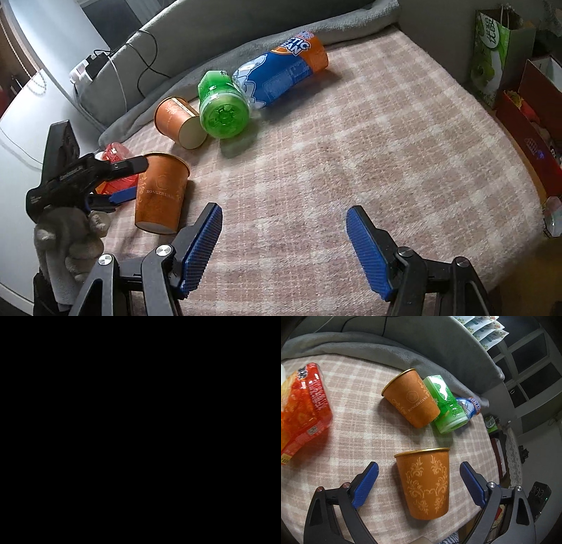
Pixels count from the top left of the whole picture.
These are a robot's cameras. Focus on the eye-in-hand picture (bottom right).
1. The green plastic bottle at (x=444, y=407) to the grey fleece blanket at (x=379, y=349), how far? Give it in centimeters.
19.0 centimeters
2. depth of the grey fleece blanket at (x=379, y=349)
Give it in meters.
0.171 meters
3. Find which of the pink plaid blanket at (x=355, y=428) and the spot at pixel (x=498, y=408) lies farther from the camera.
the spot at pixel (x=498, y=408)
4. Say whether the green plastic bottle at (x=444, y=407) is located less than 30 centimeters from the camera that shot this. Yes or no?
yes
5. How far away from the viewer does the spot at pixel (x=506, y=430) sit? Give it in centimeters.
87.0 centimeters
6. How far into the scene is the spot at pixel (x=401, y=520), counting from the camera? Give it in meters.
0.114 meters
